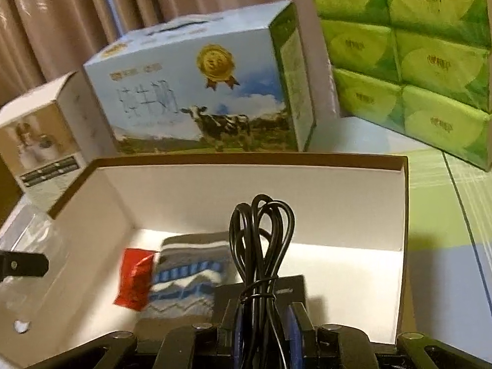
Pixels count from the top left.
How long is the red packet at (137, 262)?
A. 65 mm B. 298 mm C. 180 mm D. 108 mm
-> A
